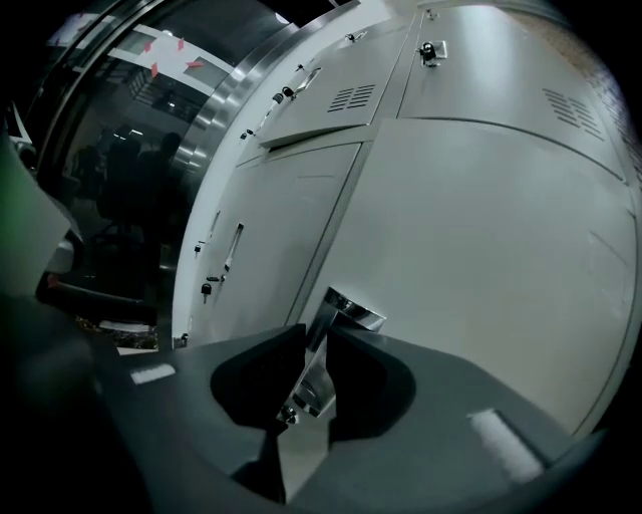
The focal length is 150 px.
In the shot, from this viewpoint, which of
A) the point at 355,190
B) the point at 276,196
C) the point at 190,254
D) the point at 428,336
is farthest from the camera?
the point at 190,254

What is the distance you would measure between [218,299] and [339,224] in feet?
1.087

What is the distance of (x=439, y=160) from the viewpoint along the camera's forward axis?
0.302 feet

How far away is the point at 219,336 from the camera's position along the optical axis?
0.273 metres

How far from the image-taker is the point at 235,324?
0.762 ft

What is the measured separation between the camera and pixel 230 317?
0.817 feet

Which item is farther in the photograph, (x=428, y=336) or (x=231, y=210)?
(x=231, y=210)

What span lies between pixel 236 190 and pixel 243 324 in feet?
1.212

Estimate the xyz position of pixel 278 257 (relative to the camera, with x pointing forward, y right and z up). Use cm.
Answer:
(18.9, -5.5, -0.4)

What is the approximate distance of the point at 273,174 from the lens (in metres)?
0.258

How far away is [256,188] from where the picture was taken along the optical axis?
0.293m

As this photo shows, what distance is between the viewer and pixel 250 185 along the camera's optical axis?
323mm

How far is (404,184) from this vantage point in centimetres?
10.9

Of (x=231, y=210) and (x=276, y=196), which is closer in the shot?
(x=276, y=196)

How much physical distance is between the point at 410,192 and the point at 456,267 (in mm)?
66

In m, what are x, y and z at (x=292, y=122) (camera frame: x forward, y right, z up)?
(0.235, -0.055, 0.252)

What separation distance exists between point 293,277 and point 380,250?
97 millimetres

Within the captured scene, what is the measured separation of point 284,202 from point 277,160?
129mm

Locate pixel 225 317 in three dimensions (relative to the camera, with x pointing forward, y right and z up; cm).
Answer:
(26.3, -19.4, -12.8)

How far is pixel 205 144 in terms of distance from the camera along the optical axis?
1.381 feet

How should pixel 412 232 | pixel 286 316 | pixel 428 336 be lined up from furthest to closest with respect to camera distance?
1. pixel 286 316
2. pixel 412 232
3. pixel 428 336

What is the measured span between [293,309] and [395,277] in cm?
10.8

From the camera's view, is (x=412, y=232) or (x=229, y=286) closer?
(x=412, y=232)
